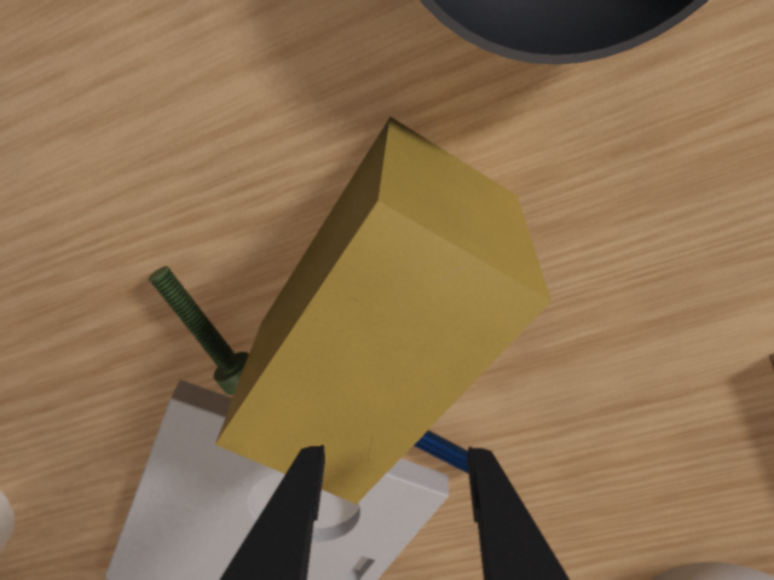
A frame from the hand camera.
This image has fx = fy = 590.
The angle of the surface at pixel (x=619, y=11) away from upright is 29°.
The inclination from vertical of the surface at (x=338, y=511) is 90°.
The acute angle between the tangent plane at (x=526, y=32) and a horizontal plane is 65°.
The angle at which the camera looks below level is 56°.
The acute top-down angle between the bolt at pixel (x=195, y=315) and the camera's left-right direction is 65°.
